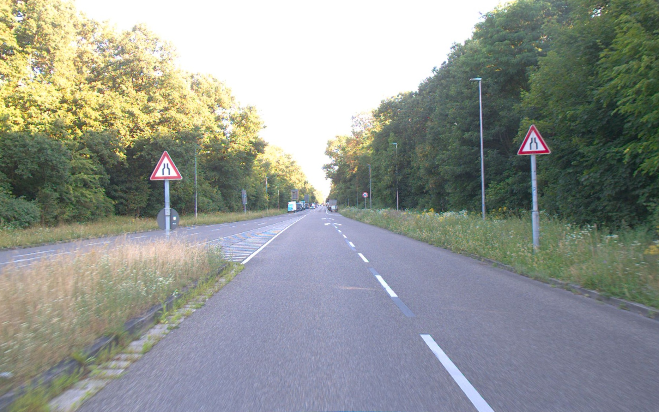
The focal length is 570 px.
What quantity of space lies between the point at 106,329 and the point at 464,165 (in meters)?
32.1

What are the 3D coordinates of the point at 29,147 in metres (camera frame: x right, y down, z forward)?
(-20.77, -3.85, 39.43)

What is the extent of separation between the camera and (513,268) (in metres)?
14.4

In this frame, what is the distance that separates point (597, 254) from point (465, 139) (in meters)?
26.9

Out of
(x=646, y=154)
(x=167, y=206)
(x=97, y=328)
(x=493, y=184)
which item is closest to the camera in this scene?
(x=97, y=328)

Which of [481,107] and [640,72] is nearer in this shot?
[640,72]

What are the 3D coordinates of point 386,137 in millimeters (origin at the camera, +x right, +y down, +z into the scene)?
(7452, -8456, 74268)

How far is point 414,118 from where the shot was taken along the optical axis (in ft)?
211

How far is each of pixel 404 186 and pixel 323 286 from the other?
5756 centimetres

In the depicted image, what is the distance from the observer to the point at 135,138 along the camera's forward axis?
57832 mm

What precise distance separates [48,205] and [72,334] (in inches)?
1631

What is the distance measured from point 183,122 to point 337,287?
156 ft

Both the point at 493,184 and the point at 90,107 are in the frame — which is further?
the point at 90,107

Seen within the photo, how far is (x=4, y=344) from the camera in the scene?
4927 millimetres

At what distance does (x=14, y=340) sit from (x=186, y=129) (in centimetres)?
5472

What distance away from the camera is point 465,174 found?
123 feet

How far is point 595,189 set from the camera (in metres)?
21.1

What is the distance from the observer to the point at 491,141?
38777mm

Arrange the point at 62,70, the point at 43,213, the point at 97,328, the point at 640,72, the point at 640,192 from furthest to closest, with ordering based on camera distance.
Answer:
the point at 62,70, the point at 43,213, the point at 640,192, the point at 640,72, the point at 97,328

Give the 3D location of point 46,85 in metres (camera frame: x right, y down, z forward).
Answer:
(-21.94, -8.85, 44.11)

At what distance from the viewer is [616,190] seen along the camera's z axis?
19407mm

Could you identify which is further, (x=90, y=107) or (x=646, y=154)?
(x=90, y=107)

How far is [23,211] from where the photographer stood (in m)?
38.5
